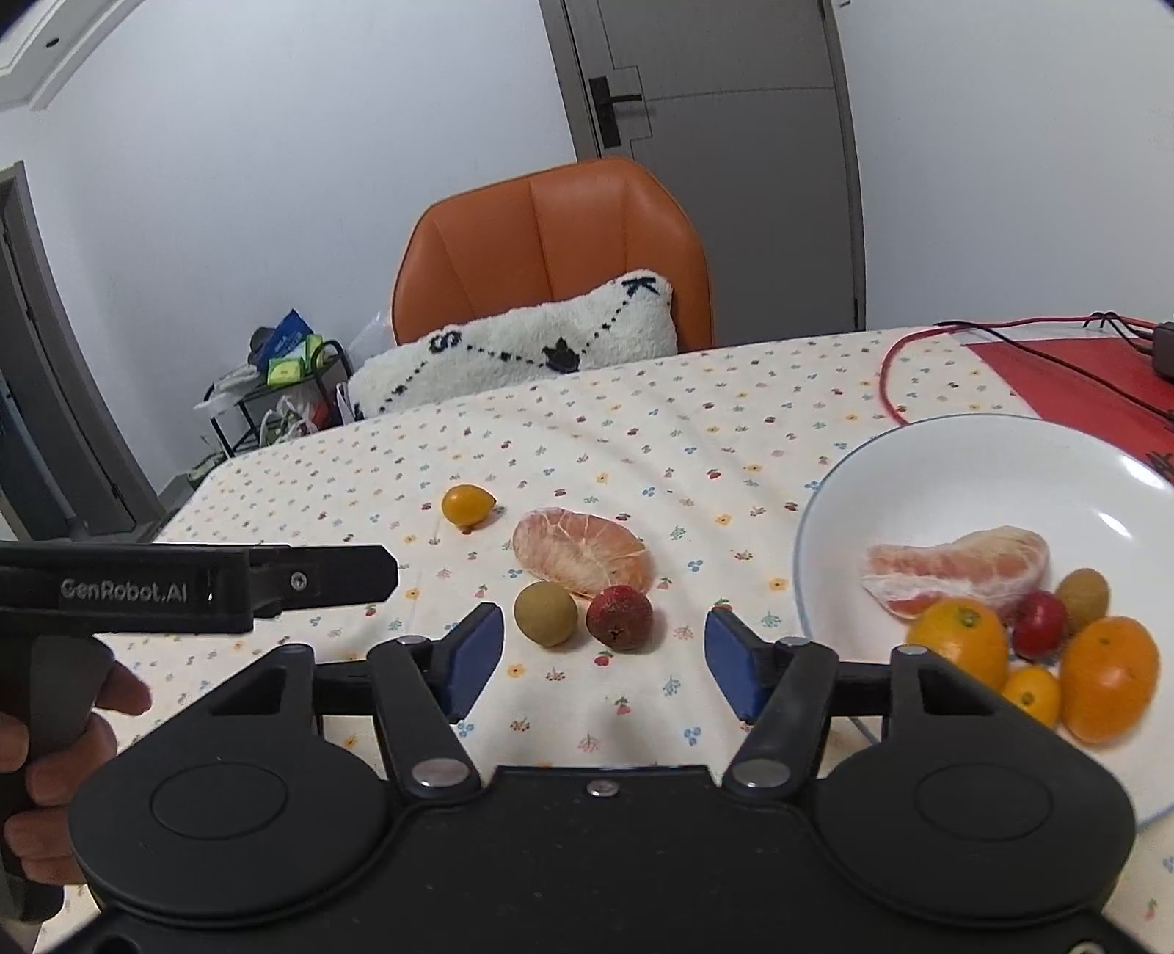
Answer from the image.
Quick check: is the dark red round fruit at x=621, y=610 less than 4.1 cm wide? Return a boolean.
True
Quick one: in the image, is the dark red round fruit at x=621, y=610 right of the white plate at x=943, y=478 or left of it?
left
